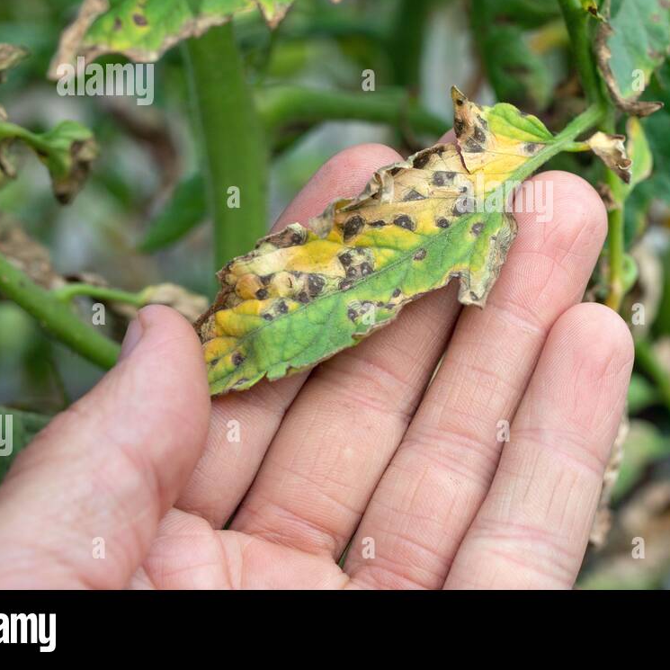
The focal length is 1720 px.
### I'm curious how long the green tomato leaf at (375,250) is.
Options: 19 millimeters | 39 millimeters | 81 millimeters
81 millimeters

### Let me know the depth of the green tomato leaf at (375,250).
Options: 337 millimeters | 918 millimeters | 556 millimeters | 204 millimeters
337 millimeters

